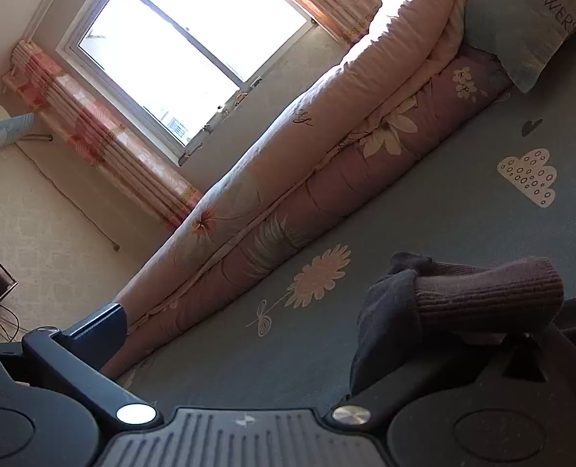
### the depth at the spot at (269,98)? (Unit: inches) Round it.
87 in

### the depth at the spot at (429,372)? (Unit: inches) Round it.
3 in

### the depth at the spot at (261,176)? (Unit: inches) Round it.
30 in

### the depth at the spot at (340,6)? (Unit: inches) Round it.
71 in

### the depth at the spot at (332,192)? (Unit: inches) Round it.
28 in

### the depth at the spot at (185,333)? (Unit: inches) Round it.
38 in

